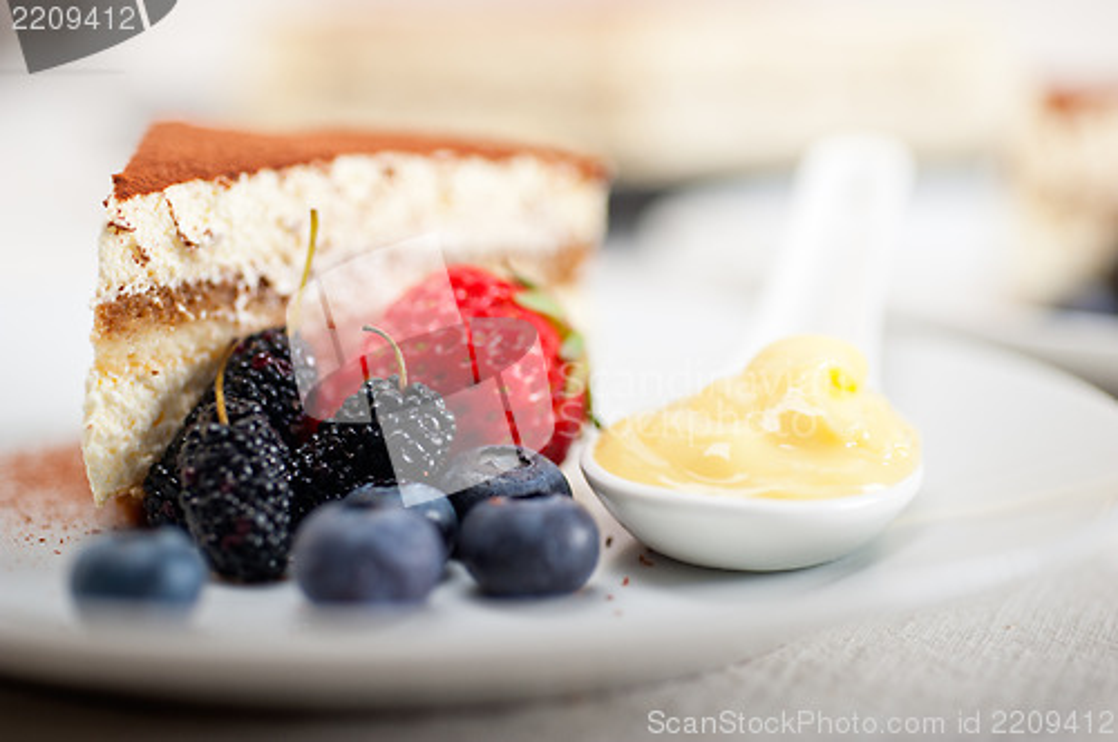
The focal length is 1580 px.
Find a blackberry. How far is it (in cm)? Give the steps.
Pixel: (238, 492)
Edge pixels: (226, 401), (251, 579)
Size in the image = √((251 − 226)² + (579 − 401)²) = 180 px
True size ≈ 2.0 cm
Distance from the camera = focal length × true size ÷ size in the image = 1580 × 2.0 ÷ 180 = 17.6 cm
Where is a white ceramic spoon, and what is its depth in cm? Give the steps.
Pixel: (797, 305)
Edge pixels: (725, 568), (882, 139)
Size in the image = √((882 − 725)² + (568 − 139)²) = 457 px
True size ≈ 6.8 cm
Distance from the camera = focal length × true size ÷ size in the image = 1580 × 6.8 ÷ 457 = 23.5 cm
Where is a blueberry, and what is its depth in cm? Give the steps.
Pixel: (367, 555)
Edge pixels: (291, 553), (446, 557)
Size in the image = √((446 − 291)² + (557 − 553)²) = 155 px
True size ≈ 1.6 cm
Distance from the camera = focal length × true size ÷ size in the image = 1580 × 1.6 ÷ 155 = 16.3 cm
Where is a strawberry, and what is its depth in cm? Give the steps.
Pixel: (484, 358)
Edge pixels: (379, 322), (586, 396)
Size in the image = √((586 − 379)² + (396 − 322)²) = 220 px
True size ≈ 2.8 cm
Distance from the camera = focal length × true size ÷ size in the image = 1580 × 2.8 ÷ 220 = 20.1 cm
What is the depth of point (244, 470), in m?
0.172
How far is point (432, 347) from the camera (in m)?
0.201
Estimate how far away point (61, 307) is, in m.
0.272
